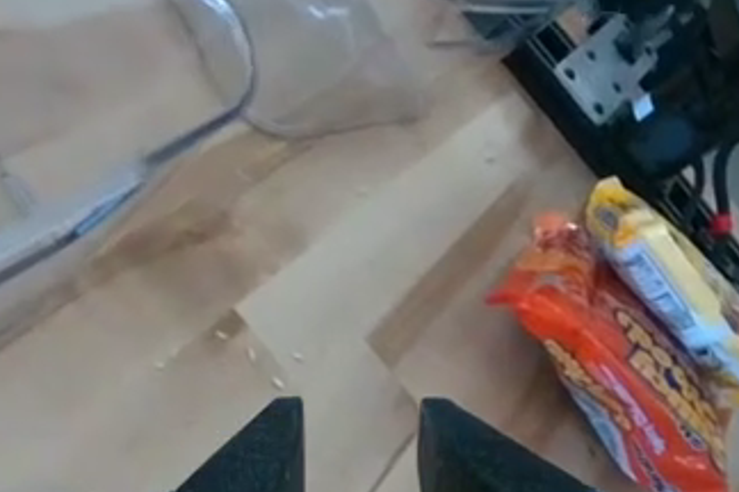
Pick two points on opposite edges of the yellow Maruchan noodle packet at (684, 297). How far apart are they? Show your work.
Physical span ≈ 3.6 cm
Edge pixels: (660, 319), (715, 271)
Span in the image = sqrt((715 - 660)^2 + (319 - 271)^2) = 73 px
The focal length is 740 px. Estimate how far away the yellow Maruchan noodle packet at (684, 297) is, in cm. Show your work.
Depth = focal length * physical span / span in the image = 740 * 3.6 / 73 = 36.5 cm
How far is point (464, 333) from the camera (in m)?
0.351
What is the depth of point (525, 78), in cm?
50.3
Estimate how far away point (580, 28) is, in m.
0.553
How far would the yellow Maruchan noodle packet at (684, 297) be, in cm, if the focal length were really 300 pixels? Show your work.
Depth = focal length * physical span / span in the image = 300 * 3.6 / 73 = 14.8 cm
